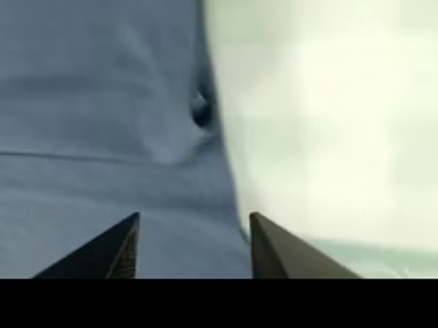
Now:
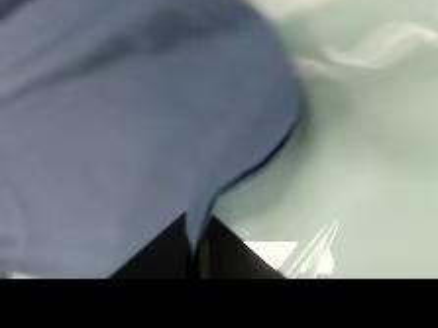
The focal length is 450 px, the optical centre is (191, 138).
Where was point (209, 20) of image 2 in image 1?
[208, 203]
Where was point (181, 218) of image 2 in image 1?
on the gripper
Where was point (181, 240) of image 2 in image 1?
on the gripper
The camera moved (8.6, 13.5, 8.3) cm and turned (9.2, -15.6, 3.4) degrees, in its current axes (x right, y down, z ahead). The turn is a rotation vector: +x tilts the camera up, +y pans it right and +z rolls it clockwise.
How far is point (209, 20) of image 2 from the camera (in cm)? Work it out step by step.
Match in image 1: (208, 203)
Lens distortion: small
Without the rotation = (208, 203) rotated by (-9.2, 15.6, -3.4) degrees = (345, 280)
Parallax in y = 280 − 20 = 260 px
Pixels from centre = 280 − 138 = 142 px
Depth = (focal length × move down − pixels from centre × move ahead) / parallax = (450 × 13.5 − 142 × 8.3) / 260 = (6075 − 1178.6) / 260 = 4896.4 / 260 = 18.8 cm
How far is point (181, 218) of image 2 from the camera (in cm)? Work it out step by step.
Match in image 1: it moves with the camera, so can't triangulate
Estimated depth ≈ 18.6 cm
